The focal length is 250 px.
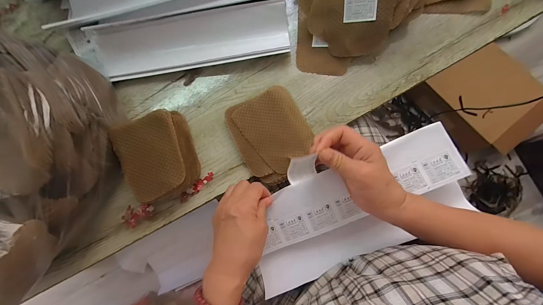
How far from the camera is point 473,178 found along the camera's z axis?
84.3cm

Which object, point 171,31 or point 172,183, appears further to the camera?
point 171,31

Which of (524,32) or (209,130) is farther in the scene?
(524,32)

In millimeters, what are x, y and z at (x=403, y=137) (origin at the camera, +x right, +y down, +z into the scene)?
(192, -22, 360)

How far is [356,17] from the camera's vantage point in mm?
364

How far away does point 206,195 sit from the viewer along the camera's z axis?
395 mm

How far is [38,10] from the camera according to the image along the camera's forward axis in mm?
480

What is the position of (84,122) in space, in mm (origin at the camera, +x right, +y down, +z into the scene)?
(-253, -41, 335)

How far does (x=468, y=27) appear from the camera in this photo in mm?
388

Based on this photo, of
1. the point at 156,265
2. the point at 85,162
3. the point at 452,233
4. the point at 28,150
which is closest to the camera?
the point at 28,150

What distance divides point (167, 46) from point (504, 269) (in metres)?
0.54

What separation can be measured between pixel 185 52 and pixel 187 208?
0.936 ft

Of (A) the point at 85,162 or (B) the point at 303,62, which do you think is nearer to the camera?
(A) the point at 85,162

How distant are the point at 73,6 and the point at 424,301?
0.68m

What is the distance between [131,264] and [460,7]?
3.769ft

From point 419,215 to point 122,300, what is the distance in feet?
3.97

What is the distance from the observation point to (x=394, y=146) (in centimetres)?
36.1

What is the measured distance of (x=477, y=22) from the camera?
1.269 ft

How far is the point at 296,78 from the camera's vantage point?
408mm

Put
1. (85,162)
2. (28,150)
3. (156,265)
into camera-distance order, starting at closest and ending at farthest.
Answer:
(28,150), (85,162), (156,265)

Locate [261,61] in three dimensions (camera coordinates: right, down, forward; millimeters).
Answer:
(-18, -156, 422)

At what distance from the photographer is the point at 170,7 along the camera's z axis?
421 millimetres

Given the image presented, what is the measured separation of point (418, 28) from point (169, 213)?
50.0 cm
